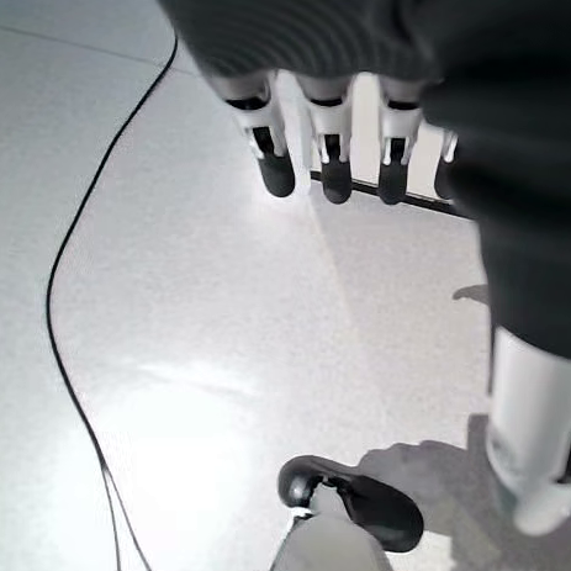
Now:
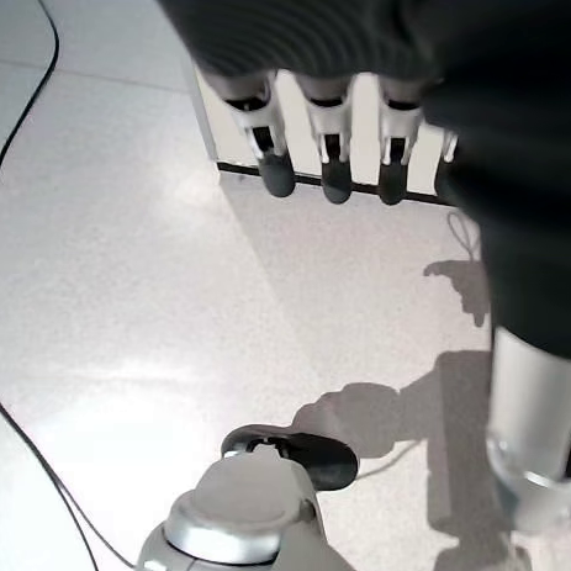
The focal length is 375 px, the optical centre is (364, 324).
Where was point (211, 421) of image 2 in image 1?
[271, 443]
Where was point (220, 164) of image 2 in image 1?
[312, 173]
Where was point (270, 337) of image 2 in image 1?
[341, 359]
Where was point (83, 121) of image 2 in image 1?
[190, 119]
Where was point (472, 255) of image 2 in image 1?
out of view
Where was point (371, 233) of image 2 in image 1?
[464, 259]
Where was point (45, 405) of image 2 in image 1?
[112, 397]
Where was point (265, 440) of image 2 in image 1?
[326, 480]
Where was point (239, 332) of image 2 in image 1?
[310, 349]
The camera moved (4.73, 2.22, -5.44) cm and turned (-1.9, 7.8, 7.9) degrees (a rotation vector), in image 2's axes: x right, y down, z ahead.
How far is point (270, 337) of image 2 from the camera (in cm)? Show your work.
Match in image 1: (341, 359)
Lens distortion: small
Corrected for the turn = (341, 359) rotated by (1.9, -7.8, -7.9) degrees = (294, 353)
Parallax in x = 294 - 270 = 24 px
Pixels from centre = 294 - 364 = -70 px
Depth = (focal length * move right - pixels from centre * move ahead) / parallax = (375 * 4.73 - (-70) * (-5.44)) / 24 = (1773.75 - 380.8) / 24 = 1392.95 / 24 = 58.0 cm
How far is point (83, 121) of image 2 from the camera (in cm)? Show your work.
Match in image 1: (190, 119)
Lens distortion: small
Corrected for the turn = (190, 119) rotated by (1.9, -7.8, -7.9) degrees = (88, 117)
Parallax in x = 88 - 83 = 5 px, too small to triangulate
Depth ≈ 64.5 cm
